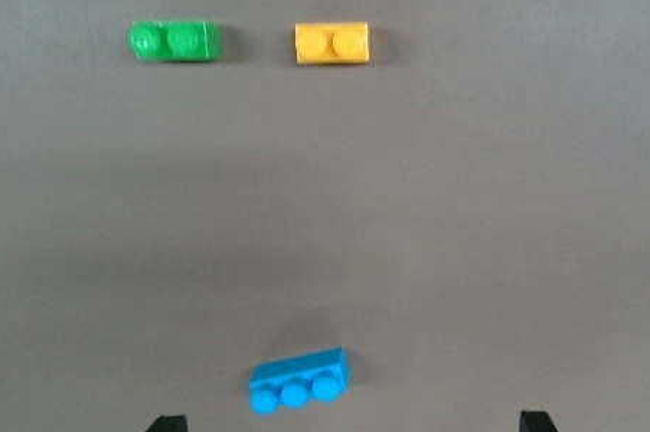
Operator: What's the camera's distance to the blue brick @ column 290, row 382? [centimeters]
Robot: The blue brick @ column 290, row 382 lies at roughly 55.4 centimeters from the camera.
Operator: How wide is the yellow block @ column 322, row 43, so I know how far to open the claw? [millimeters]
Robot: The real width of the yellow block @ column 322, row 43 is roughly 34 millimeters.
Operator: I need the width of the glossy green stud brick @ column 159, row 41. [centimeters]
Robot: The glossy green stud brick @ column 159, row 41 is approximately 3.1 centimeters in width.
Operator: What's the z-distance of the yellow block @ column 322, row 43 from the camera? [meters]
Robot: The camera sees the yellow block @ column 322, row 43 at a depth of 0.465 meters.
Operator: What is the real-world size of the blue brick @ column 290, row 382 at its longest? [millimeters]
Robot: The longest measurement of the blue brick @ column 290, row 382 is around 100 millimeters.
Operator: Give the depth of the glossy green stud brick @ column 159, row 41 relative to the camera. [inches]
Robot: Along the camera's viewing axis, the glossy green stud brick @ column 159, row 41 is 18.5 inches out.
